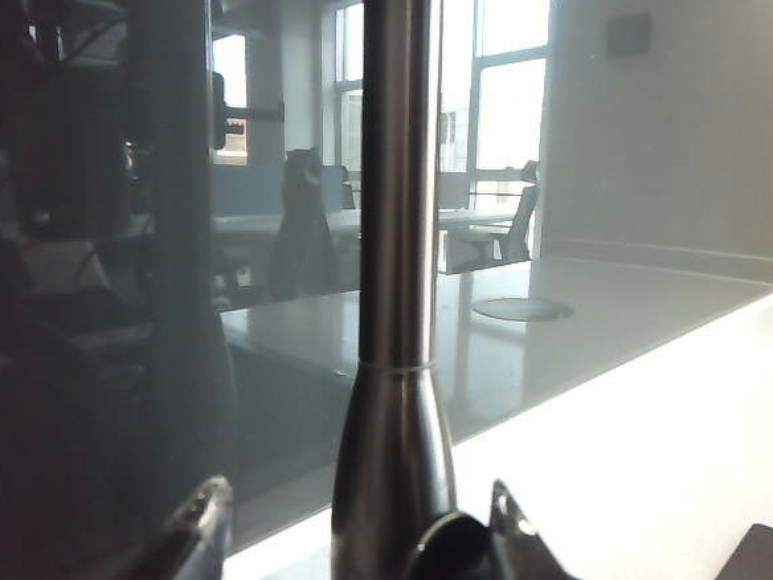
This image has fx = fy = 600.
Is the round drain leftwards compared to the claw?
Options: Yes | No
No
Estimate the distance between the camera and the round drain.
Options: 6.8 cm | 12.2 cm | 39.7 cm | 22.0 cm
39.7 cm
